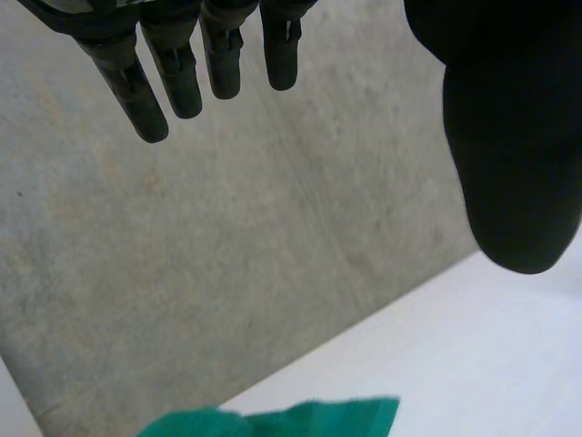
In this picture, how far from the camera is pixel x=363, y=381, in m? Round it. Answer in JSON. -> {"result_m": 0.48}
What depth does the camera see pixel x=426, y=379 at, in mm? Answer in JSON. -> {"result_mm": 426}
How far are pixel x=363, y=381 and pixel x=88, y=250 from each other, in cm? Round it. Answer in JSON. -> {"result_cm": 48}
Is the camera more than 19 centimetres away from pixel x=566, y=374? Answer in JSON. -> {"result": true}
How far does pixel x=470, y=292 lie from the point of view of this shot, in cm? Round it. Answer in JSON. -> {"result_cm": 59}
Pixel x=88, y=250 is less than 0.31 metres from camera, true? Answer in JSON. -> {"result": false}
